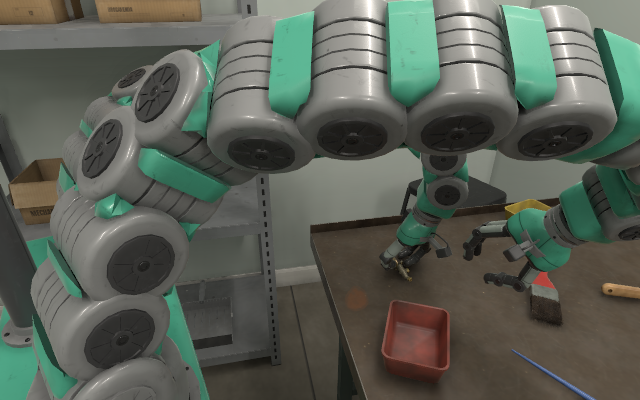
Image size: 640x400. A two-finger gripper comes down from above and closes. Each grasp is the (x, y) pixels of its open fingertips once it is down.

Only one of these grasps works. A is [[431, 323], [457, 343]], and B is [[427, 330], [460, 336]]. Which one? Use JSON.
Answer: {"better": "B", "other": "off_balance"}

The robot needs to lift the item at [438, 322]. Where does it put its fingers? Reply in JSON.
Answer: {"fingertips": [[429, 349], [458, 354]]}

